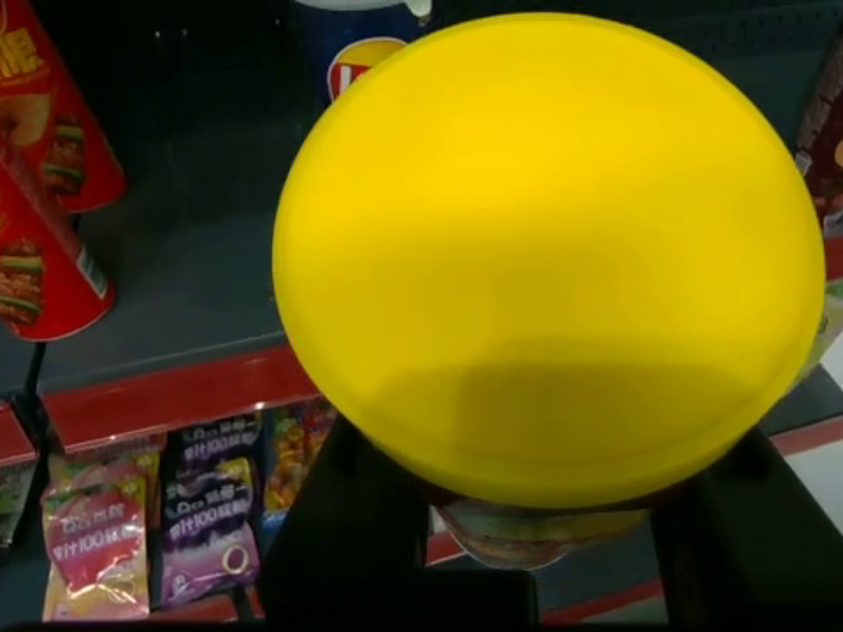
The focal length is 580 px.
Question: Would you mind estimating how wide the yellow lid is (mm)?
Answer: 58 millimeters.

